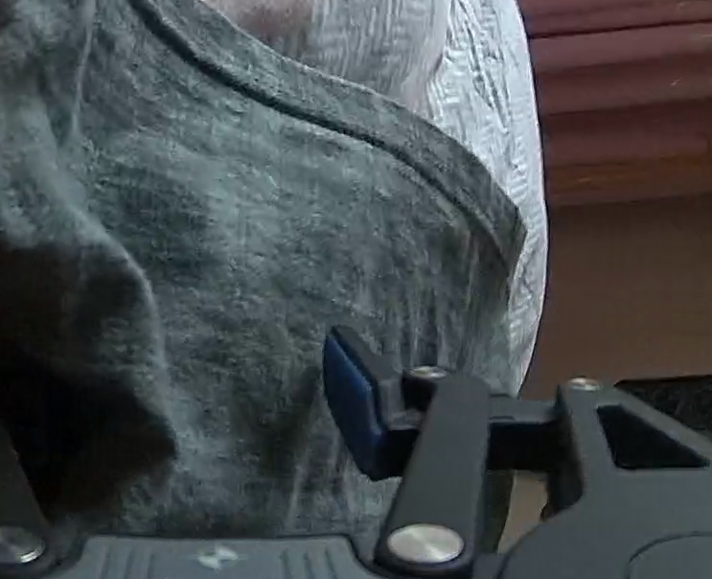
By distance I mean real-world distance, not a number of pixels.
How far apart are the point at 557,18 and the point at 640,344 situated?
2.006ft

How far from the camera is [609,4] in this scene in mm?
1019

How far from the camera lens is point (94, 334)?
3.54 inches

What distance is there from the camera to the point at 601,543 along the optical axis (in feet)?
0.211

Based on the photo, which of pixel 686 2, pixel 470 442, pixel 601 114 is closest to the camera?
pixel 470 442

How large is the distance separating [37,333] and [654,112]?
1294mm

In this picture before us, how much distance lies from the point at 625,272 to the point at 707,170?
0.843ft

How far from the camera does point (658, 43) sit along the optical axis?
3.466ft

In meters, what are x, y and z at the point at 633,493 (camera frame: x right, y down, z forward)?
(0.031, 0.023, 0.071)

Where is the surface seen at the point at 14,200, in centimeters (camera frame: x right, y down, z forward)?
(-4.3, -1.0, 8.2)

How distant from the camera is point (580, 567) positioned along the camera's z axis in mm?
62

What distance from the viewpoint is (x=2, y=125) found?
0.083m

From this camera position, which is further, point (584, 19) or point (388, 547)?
point (584, 19)

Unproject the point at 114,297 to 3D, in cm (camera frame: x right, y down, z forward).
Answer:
(-3.2, 0.2, 9.0)

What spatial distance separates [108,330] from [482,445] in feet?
0.167

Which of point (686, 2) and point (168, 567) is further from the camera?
point (686, 2)

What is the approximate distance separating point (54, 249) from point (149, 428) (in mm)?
30

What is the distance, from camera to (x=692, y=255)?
4.256ft

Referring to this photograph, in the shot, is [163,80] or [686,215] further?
[686,215]

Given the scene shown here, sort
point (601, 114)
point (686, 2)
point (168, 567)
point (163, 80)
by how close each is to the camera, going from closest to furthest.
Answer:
point (168, 567) < point (163, 80) < point (686, 2) < point (601, 114)

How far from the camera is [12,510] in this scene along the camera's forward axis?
0.208 ft

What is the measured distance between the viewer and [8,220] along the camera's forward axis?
0.081m
